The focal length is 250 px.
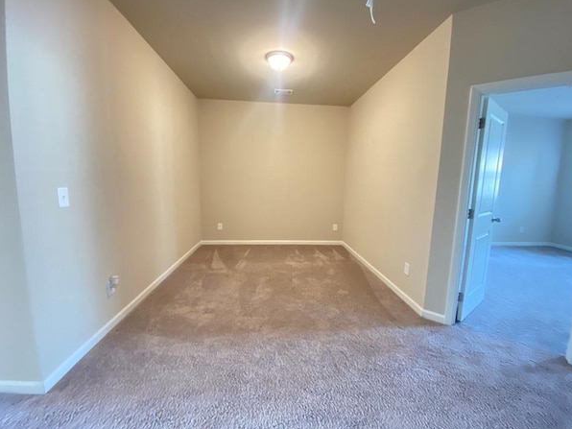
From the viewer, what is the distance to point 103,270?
1.98 metres

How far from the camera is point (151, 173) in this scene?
269 cm

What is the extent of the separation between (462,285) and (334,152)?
10.1 feet

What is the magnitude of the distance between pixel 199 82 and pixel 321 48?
1882 mm

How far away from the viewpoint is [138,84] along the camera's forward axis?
241 centimetres

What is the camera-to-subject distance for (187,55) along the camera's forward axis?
8.99 ft

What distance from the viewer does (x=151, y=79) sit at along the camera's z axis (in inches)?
104

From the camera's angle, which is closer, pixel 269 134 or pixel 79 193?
pixel 79 193

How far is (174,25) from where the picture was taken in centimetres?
218

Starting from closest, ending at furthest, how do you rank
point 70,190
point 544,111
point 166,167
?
point 70,190
point 166,167
point 544,111

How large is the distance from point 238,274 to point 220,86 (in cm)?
273

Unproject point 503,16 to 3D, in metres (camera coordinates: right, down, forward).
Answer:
(1.58, -1.44, 1.78)

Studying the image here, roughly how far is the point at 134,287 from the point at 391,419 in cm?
234

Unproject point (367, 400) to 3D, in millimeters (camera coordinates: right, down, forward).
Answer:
(471, 1076, 1454)

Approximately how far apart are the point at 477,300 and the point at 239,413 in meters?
2.54

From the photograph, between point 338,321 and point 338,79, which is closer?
point 338,321

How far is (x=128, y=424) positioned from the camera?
1305 millimetres

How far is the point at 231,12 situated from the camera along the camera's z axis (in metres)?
2.00

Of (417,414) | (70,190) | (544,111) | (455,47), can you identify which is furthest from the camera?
(544,111)

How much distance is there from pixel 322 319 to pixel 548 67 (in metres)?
2.52

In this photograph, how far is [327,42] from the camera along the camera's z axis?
2414 mm

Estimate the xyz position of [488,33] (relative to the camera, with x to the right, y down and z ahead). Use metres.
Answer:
(1.53, -1.37, 1.84)
